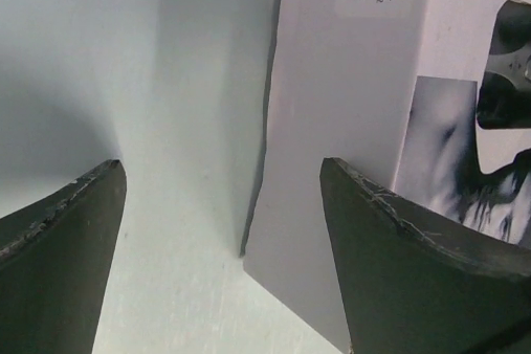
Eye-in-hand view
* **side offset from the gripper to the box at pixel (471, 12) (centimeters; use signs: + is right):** 8
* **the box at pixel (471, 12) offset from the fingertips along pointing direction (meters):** 0.03
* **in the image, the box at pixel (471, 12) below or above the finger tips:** above
